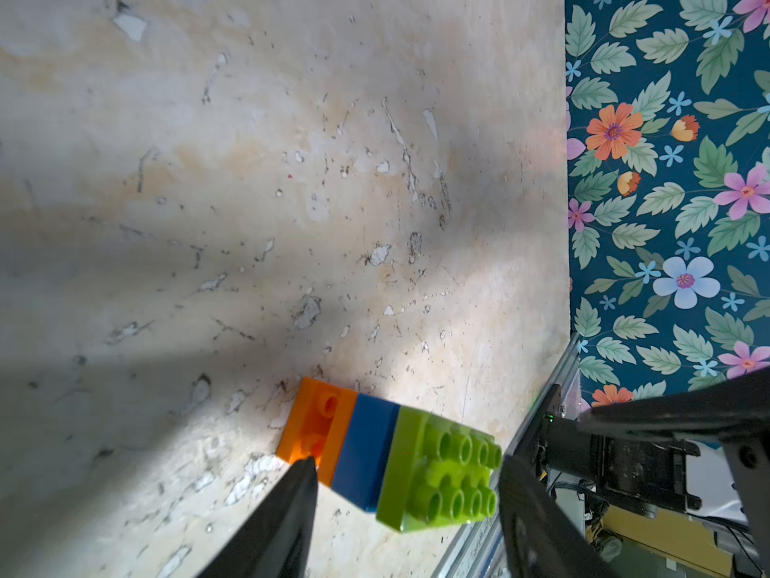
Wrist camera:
Input: For the blue brick @ 356,480, what's the left/right correction for the gripper? Report lengths in mm.
Output: left 18 mm
Input: For the orange brick @ 324,404, what's the left/right correction for the gripper?
a: right 36 mm
b: left 36 mm
Output: b
Input: For the green brick @ 443,460, what's the left/right correction for the gripper? Report lengths in mm.
Output: right 10 mm
Input: Quick check: fingertips to the blue brick @ 356,480, along the approach axis, how far? Report lengths in mm.
Output: 7 mm
Input: How far forward, along the gripper's axis, is the orange brick @ 324,404 from the tips of the jaws?
a: 18 mm
b: 35 mm
Output: b
Input: Forward distance along the approach axis, fingertips to the green brick @ 443,460? Report lengths in mm.
Output: 10 mm
